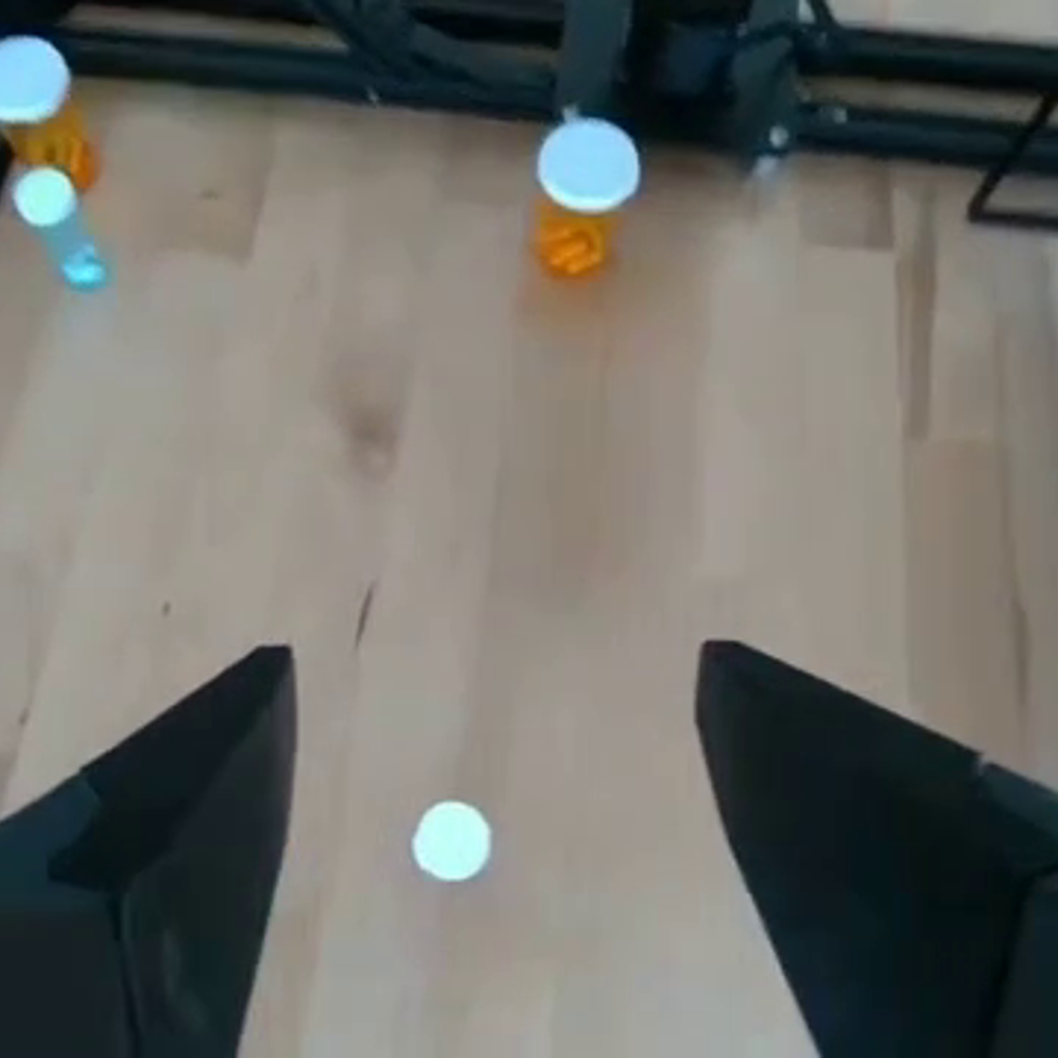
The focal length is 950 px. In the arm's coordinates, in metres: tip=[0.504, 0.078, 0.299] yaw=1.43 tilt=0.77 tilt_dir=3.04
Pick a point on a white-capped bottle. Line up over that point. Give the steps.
White-capped bottle: pixel (454, 841)
Where the gripper would land: (482, 852)
Gap right in the image: about -0.011 m
Gap up in the image: about 0.004 m
Image right, in the arm's axes = (cos(yaw), sin(yaw)) = (cos(1.43), sin(1.43)) = (0.140, 0.990)
Image up, in the arm's axes = (-sin(yaw), cos(yaw)) = (-0.990, 0.140)
Move = gap right * image right + gap up * image up = -0.011 * (0.140, 0.990) + 0.004 * (-0.990, 0.140) = (-0.005, -0.010) m
Goal = tip + move = (0.504, 0.078) + (-0.005, -0.010) = (0.499, 0.068) m
Distance to move = sqrt((-0.005)^2 + (-0.010)^2) = 0.011 m
Lined up before moving (within 0.02 m)? 0.011 < 0.02, so yes
